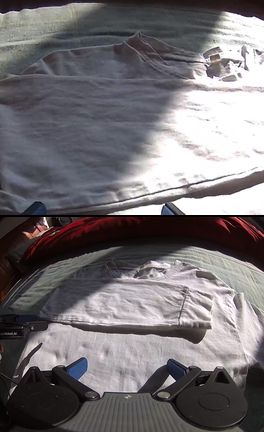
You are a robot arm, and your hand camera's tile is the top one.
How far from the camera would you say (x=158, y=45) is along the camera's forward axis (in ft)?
1.107

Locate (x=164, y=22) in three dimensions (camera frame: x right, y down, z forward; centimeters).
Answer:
(5.2, -13.5, 40.6)

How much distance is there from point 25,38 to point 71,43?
6.6 centimetres

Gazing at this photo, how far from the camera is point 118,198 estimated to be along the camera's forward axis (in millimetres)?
184

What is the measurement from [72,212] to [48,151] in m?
0.054

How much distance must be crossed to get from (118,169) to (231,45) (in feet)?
0.968

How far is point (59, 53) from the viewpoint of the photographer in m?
0.288

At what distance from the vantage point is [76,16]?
38.0 cm

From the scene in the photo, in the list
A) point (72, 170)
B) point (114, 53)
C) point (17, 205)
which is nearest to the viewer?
point (17, 205)

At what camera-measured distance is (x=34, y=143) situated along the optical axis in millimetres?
204

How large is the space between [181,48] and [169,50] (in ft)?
0.090

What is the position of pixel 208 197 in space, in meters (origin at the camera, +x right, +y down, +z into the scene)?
(0.063, 0.070, 0.203)

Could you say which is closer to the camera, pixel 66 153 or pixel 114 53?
pixel 66 153

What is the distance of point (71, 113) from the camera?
0.235 metres

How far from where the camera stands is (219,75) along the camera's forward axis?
12.86 inches

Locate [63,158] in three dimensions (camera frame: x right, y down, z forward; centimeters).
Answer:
(-5.3, 3.9, 19.9)

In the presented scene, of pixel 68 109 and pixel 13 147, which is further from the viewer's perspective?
pixel 68 109

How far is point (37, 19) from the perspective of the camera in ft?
1.197

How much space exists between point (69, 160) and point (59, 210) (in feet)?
0.139

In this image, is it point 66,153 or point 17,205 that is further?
point 66,153

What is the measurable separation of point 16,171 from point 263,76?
32.6 centimetres

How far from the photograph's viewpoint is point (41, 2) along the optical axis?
410mm

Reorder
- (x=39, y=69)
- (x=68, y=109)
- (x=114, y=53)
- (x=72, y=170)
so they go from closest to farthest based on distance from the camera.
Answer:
(x=72, y=170) → (x=68, y=109) → (x=39, y=69) → (x=114, y=53)
